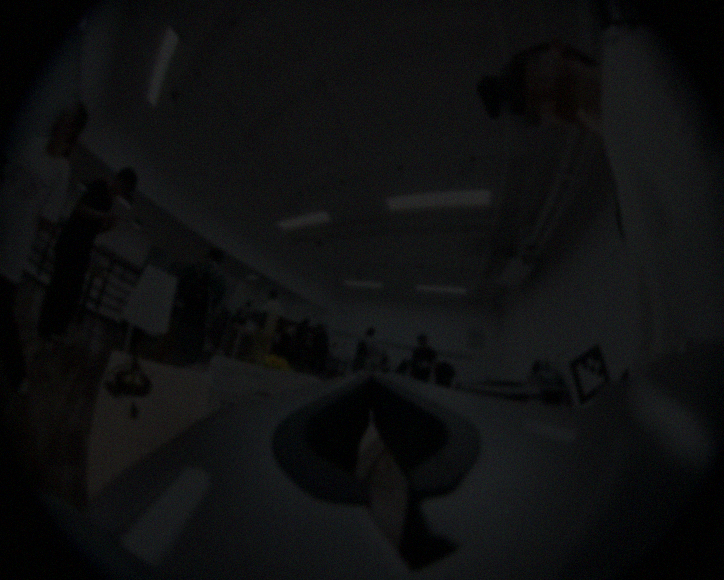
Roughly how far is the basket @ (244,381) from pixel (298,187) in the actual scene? 3.44 m.
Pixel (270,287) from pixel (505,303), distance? 7.56 m.
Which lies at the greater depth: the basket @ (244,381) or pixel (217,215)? Pixel (217,215).
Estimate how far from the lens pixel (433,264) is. 3.97 m.
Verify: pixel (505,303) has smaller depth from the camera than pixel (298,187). No.
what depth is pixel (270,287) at 5.88 m.
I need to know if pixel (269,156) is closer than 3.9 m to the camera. Yes.
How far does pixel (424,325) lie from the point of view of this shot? 4.75 m.
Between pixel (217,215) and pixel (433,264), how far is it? 4.83 m.
